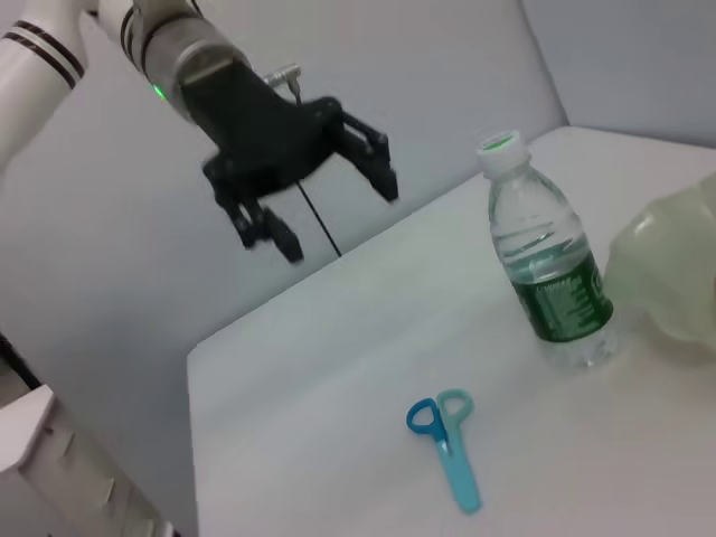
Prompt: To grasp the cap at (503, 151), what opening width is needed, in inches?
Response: 1.1 in.

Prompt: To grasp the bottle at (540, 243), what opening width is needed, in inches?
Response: 2.2 in.

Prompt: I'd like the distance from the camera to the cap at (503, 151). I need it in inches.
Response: 17.0 in.

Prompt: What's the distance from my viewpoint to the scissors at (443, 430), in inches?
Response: 19.5 in.

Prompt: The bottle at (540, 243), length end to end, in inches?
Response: 7.0 in.

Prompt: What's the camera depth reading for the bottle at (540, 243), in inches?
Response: 17.7 in.

